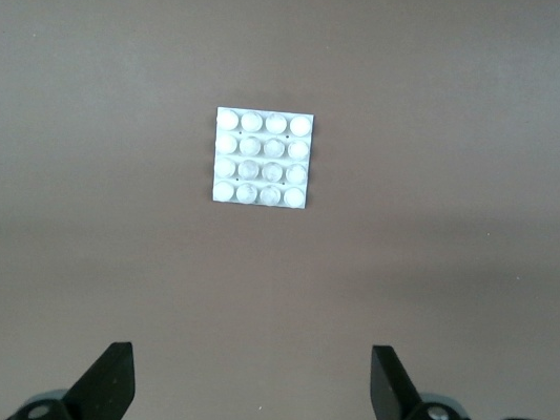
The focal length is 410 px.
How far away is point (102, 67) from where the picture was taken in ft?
1.78

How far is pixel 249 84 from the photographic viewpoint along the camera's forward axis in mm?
539

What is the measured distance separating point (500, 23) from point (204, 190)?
1.457 ft

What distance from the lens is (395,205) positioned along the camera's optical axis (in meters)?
0.56

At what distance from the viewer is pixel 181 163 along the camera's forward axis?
0.56 metres

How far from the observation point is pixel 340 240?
570 millimetres

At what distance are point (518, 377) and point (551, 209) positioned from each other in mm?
252

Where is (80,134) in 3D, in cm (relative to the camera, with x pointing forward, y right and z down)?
(56.1, -27.6, -10.4)

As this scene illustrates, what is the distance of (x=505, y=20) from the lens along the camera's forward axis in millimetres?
508

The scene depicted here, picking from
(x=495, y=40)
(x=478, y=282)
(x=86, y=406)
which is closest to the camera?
(x=86, y=406)

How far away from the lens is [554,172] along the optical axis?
0.54 meters

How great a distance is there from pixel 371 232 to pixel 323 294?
0.11 meters

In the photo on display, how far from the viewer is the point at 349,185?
21.89 inches

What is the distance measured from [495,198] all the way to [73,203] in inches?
23.20

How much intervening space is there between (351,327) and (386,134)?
0.28 metres

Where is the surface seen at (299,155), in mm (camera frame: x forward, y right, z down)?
(543, 27, -72)

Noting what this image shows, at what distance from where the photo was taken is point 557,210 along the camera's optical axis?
54.7 centimetres

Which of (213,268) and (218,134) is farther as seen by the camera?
(213,268)

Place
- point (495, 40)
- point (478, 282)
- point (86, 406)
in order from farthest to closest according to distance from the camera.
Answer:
point (478, 282)
point (495, 40)
point (86, 406)

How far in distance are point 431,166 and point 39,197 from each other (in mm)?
551

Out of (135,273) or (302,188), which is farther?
(135,273)

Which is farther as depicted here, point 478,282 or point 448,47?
point 478,282

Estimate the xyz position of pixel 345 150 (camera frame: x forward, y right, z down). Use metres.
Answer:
(0.548, 0.088, -0.080)
